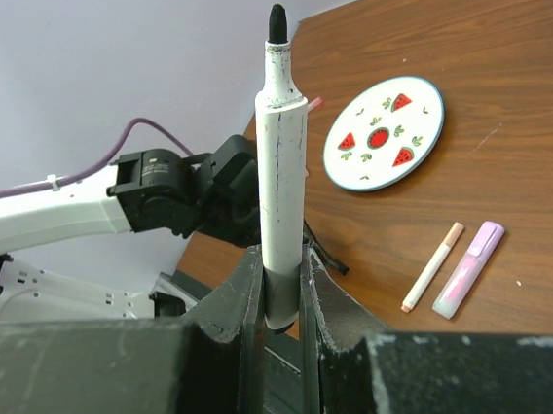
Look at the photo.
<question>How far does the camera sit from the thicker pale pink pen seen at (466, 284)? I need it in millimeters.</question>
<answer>Its depth is about 405 mm.</answer>
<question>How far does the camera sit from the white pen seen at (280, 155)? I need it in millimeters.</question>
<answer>Its depth is about 97 mm.</answer>
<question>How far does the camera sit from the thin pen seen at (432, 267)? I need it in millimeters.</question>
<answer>Its depth is about 442 mm.</answer>
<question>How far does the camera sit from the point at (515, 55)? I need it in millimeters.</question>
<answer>Its depth is about 500 mm.</answer>
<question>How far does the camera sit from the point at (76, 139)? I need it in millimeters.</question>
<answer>Its depth is about 743 mm.</answer>
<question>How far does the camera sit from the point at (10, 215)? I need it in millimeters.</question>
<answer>Its depth is about 378 mm.</answer>
